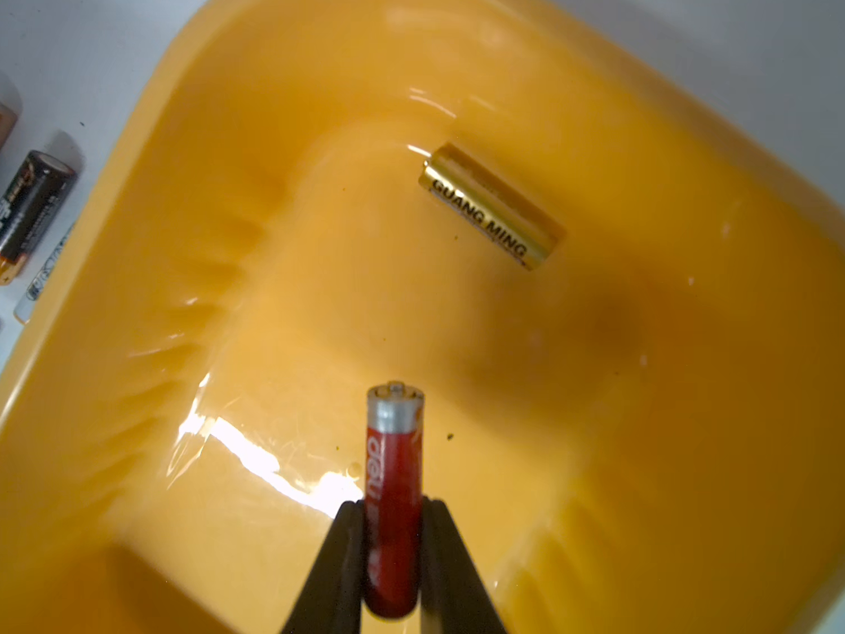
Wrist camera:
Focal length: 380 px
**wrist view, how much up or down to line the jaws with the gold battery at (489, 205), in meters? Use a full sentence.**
On the wrist cam picture, the gold battery at (489, 205) is away from where the fingers aim, vertically, by 0.060 metres up.

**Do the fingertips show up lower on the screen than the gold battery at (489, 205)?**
Yes.

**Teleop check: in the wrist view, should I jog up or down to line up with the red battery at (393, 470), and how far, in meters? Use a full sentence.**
The gripper's vertical error to the red battery at (393, 470), expressed in its own frame, is 0.021 metres up.

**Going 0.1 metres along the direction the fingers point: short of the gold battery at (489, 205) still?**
no

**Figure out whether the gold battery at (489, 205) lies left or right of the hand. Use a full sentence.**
With the gripper as reference, the gold battery at (489, 205) sits to the right.

